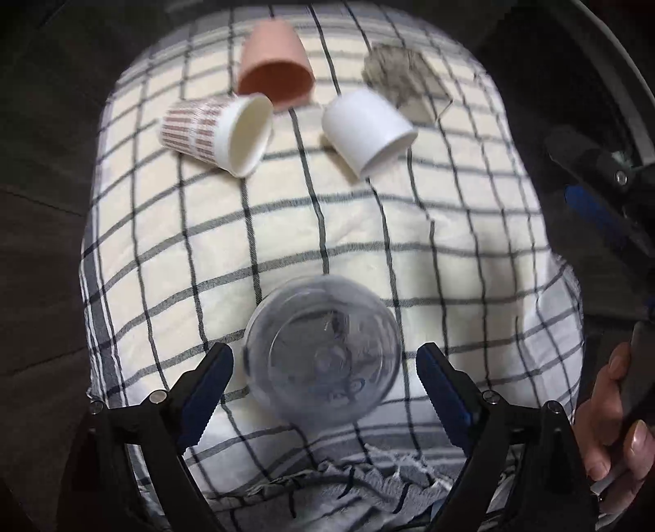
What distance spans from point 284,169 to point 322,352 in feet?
0.595

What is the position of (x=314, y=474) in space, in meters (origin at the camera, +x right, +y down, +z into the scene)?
(-0.011, 0.208, 0.206)

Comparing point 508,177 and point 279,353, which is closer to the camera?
point 279,353

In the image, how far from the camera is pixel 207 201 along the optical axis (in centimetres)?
20.5

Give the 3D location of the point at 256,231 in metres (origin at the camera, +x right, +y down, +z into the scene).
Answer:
(-0.059, -0.041, 0.210)

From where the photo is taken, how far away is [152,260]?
0.197 meters

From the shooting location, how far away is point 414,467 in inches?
8.96

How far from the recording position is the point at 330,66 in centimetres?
22.1

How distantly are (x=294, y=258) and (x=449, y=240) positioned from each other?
15.5cm

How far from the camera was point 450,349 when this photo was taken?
0.755 ft

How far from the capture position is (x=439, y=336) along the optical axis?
0.228 meters

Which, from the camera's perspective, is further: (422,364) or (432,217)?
(432,217)

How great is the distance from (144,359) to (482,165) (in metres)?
0.433

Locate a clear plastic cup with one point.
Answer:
[324,348]

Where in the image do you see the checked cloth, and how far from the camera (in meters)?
(369, 246), 0.221 meters

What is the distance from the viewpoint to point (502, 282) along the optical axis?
0.240m

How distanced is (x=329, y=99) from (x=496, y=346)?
1.104 feet

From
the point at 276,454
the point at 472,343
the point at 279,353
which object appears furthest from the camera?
the point at 472,343

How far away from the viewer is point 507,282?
9.48 inches
